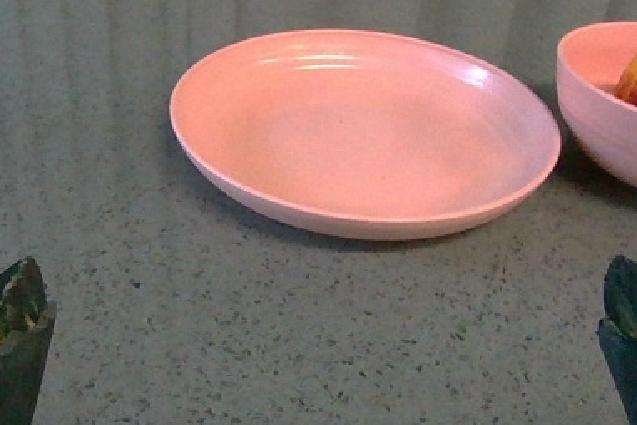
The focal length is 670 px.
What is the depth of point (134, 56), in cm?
46.7
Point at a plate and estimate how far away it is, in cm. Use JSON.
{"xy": [361, 134], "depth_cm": 36.5}
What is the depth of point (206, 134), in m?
0.344
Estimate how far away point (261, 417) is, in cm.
21.6
